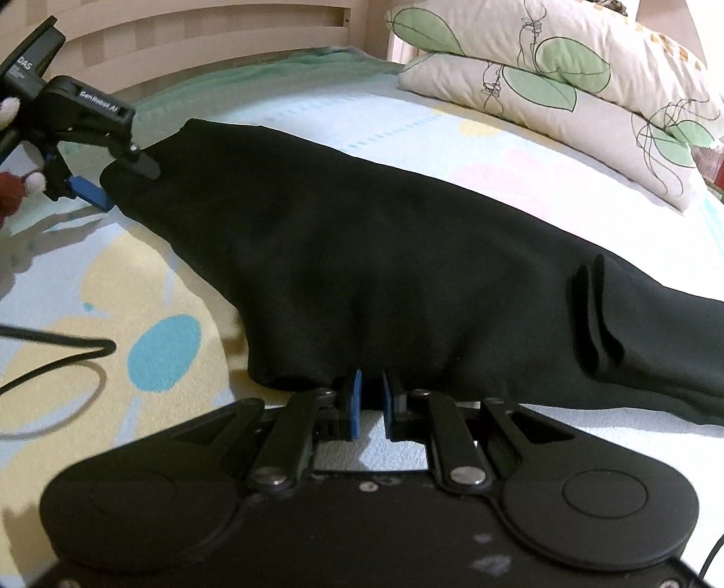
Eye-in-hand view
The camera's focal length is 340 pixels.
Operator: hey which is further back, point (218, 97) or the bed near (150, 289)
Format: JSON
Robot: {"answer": "point (218, 97)"}
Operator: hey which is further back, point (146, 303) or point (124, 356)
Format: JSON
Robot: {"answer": "point (146, 303)"}
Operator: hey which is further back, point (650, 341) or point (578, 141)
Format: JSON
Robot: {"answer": "point (578, 141)"}
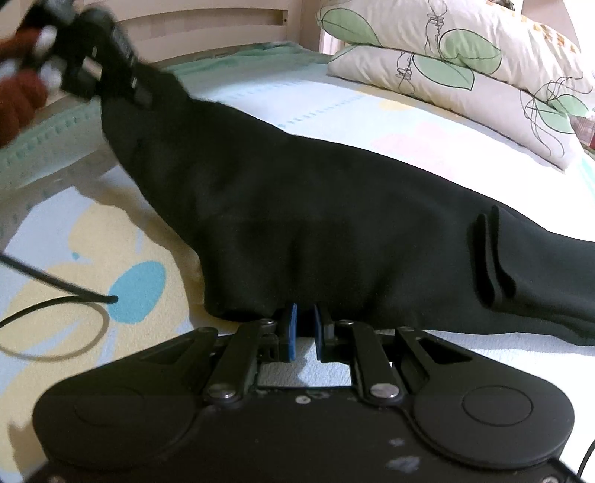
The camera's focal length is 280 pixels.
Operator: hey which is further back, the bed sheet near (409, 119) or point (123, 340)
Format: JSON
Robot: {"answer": "bed sheet near (409, 119)"}
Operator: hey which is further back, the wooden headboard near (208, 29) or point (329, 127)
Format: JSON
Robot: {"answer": "wooden headboard near (208, 29)"}
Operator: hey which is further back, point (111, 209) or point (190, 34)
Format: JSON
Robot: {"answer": "point (190, 34)"}
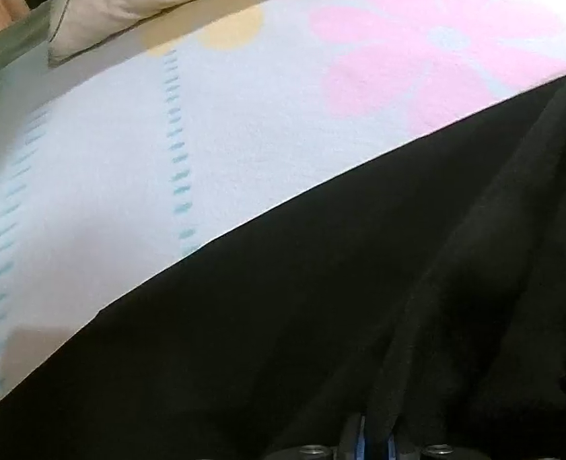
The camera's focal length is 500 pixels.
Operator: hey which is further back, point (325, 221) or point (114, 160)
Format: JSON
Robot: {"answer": "point (114, 160)"}
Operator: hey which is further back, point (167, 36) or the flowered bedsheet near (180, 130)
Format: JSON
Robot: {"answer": "point (167, 36)"}
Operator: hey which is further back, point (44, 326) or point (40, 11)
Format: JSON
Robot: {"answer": "point (40, 11)"}
